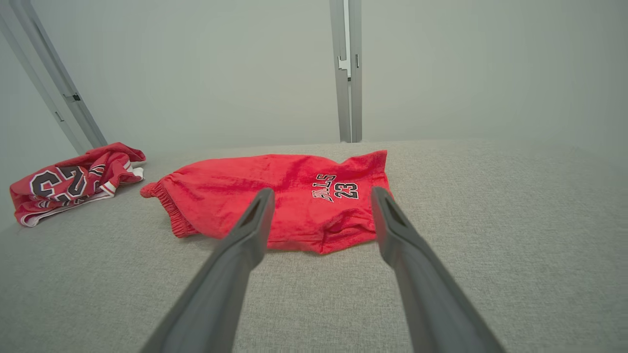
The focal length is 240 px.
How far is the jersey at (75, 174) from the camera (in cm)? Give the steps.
True size ~ 8.6 cm
Edges: (69, 159), (86, 203)
Size in pixels = sqrt((86 - 69)**2 + (203 - 159)**2) = 47 px
Distance = focal length * true size / size in pixels = 240 * 8.6 / 47 = 43.9 cm
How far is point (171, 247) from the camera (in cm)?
29.8
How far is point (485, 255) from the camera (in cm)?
24.1
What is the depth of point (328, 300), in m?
0.223
